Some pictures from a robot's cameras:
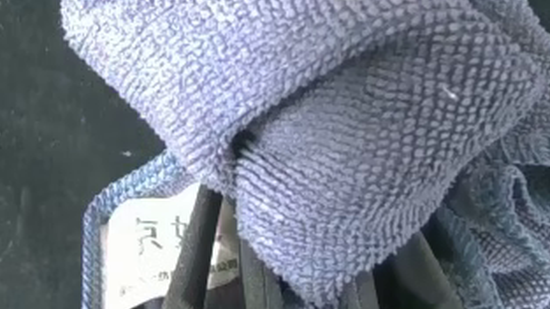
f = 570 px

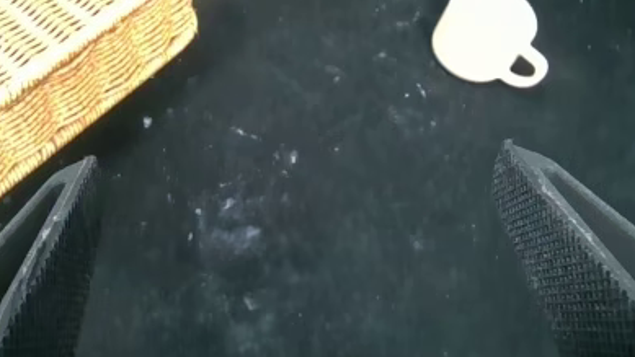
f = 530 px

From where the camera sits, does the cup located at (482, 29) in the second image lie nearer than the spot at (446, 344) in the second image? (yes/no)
no

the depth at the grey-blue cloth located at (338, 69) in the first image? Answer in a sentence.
The distance from the camera to the grey-blue cloth located at (338, 69) in the first image is 82 millimeters.

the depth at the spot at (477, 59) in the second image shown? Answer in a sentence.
The spot at (477, 59) in the second image shown appears at a camera distance of 351 millimeters.

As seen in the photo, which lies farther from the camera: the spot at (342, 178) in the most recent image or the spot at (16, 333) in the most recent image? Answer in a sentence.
Checking the spot at (342, 178) in the most recent image against the spot at (16, 333) in the most recent image, the farther from the camera turns out to be the spot at (342, 178) in the most recent image.

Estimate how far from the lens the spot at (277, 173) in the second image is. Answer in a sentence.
The picture puts the spot at (277, 173) in the second image at a depth of 312 millimeters.

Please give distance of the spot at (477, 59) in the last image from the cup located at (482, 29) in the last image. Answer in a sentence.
The real-world distance between the spot at (477, 59) in the last image and the cup located at (482, 29) in the last image is approximately 18 millimeters.

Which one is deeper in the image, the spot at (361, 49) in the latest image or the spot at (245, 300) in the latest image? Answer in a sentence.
As for the spot at (245, 300) in the latest image and the spot at (361, 49) in the latest image, the farther away is the spot at (361, 49) in the latest image.

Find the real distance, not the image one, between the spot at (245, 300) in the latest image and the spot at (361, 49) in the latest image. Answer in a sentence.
Measured in 3D, the distance from the spot at (245, 300) in the latest image to the spot at (361, 49) in the latest image is 188 millimeters.

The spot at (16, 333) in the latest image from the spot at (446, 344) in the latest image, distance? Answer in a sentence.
From the spot at (16, 333) in the latest image to the spot at (446, 344) in the latest image it is 250 millimeters.

